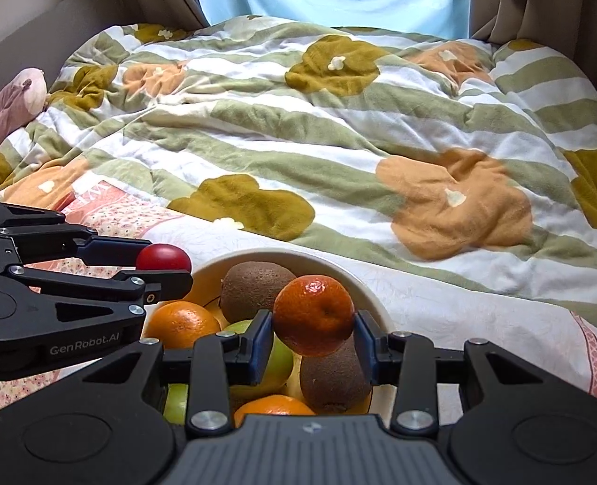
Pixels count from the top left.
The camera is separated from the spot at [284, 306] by 0.138 m.
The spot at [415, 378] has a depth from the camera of 0.074 m.
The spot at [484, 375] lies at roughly 0.070 m from the camera.
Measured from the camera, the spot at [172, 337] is 0.227 m away.
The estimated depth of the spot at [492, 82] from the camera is 0.758 m.
